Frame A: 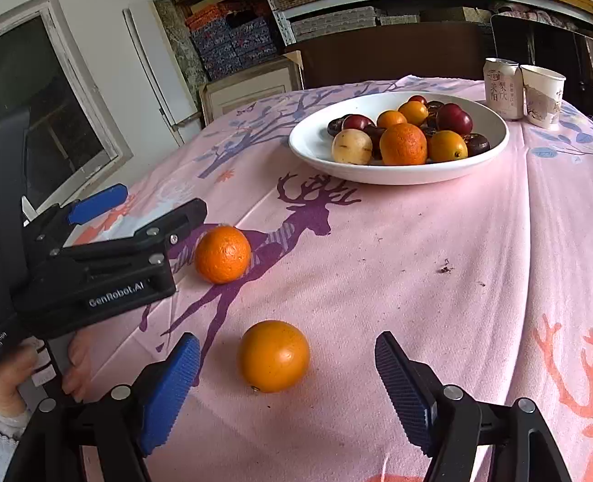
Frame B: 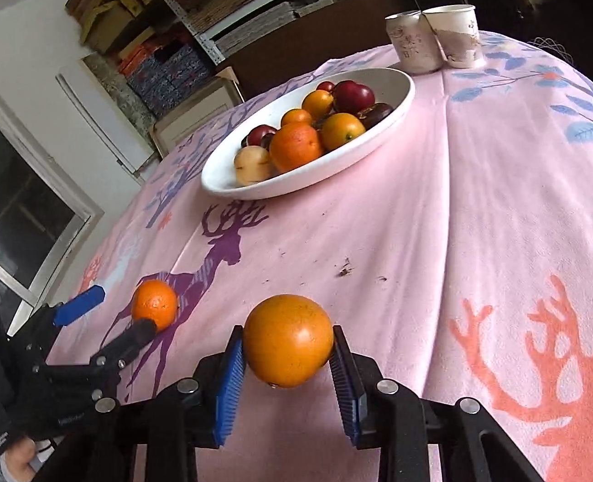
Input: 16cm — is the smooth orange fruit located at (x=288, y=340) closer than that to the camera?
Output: yes
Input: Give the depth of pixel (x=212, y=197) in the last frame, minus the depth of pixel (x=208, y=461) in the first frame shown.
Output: 23.1cm
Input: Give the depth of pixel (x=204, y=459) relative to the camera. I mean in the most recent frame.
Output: 11.6cm
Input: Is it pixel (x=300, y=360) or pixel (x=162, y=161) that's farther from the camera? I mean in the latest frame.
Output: pixel (x=162, y=161)
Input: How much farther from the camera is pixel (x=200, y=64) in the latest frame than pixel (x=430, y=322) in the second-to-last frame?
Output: 105.7cm
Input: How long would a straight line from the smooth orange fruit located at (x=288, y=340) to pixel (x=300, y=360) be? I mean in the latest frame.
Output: 0.8cm
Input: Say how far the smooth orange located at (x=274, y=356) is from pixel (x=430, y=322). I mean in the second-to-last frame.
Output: 8.9cm
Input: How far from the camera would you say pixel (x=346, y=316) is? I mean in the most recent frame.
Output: 14.4cm
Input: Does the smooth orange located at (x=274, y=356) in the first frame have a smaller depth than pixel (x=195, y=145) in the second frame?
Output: yes
